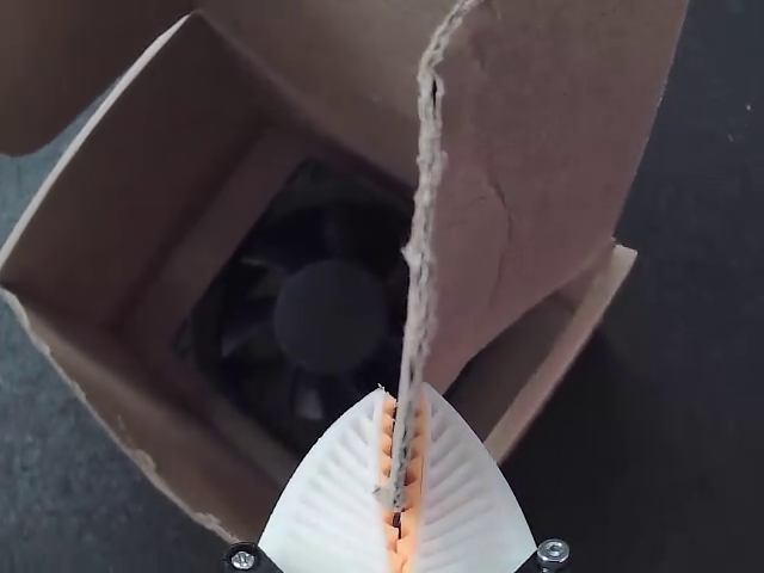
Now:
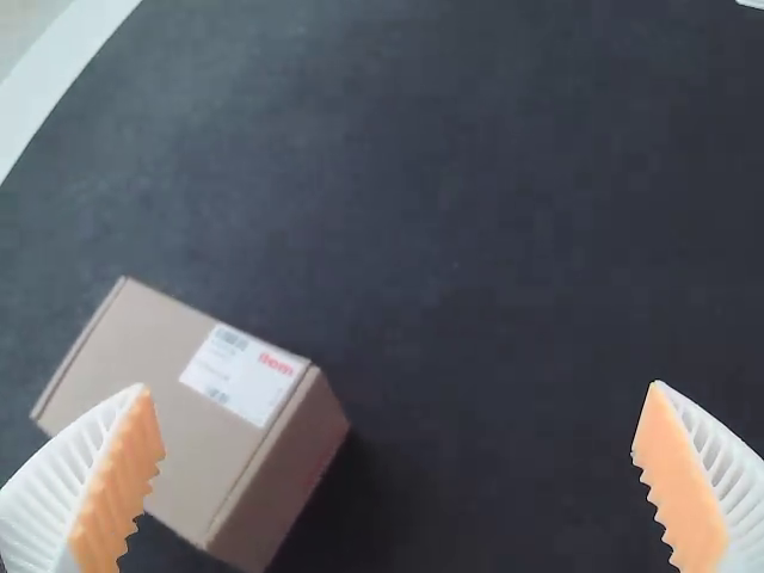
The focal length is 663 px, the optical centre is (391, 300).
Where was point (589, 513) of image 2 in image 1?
out of view
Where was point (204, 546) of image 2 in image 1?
out of view
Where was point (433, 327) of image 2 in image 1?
[732, 187]
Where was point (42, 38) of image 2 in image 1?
out of view
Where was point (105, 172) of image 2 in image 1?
out of view
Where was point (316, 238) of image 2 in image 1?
out of view
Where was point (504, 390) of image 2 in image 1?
out of view
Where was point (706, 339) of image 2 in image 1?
out of view
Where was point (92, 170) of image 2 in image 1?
out of view
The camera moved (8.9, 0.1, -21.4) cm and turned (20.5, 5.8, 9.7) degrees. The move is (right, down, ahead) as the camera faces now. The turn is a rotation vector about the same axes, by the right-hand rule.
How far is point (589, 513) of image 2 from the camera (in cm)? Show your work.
Same point in image 1: out of view, so can't triangulate
Depth ≈ 38.2 cm
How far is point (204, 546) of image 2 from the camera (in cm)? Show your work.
Same point in image 1: out of view, so can't triangulate
Depth ≈ 31.7 cm
